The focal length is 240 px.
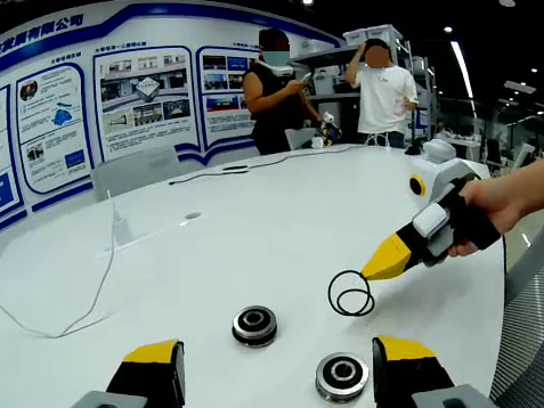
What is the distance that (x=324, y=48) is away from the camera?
2546 millimetres

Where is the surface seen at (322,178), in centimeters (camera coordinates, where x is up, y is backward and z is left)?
(8.4, -76.3, -16.0)

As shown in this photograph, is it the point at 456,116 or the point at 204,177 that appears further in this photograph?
the point at 456,116

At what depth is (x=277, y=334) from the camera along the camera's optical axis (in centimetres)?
20.8

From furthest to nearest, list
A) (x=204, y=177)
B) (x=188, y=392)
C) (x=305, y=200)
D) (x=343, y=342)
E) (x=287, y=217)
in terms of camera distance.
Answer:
(x=204, y=177) → (x=305, y=200) → (x=287, y=217) → (x=343, y=342) → (x=188, y=392)

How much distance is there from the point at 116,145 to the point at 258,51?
183.3 centimetres

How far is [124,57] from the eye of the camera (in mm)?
1526

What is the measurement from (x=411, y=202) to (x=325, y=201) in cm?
21.0

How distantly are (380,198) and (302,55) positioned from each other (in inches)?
101.61

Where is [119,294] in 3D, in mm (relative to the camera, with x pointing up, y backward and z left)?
(-123, -278, 221)

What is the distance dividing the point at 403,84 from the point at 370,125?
0.42 m

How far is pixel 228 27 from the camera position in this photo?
2.10m

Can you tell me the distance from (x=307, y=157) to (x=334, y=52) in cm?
184.3

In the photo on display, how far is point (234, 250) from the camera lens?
0.38 meters

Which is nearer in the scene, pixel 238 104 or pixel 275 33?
pixel 275 33

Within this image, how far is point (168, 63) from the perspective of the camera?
1816 millimetres

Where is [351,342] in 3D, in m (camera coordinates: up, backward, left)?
(-0.126, -0.187, -0.074)

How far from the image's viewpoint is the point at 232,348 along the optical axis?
0.20 m

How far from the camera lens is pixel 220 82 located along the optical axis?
2229 millimetres

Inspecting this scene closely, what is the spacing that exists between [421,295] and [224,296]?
0.775 feet

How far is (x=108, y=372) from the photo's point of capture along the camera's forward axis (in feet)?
0.51

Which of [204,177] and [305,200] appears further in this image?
[204,177]

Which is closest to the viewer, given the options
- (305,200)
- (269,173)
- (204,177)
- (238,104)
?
(305,200)
